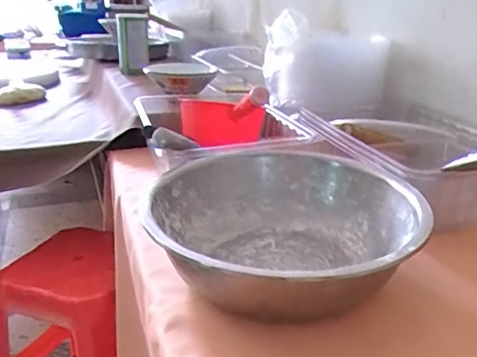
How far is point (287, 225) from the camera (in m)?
0.549
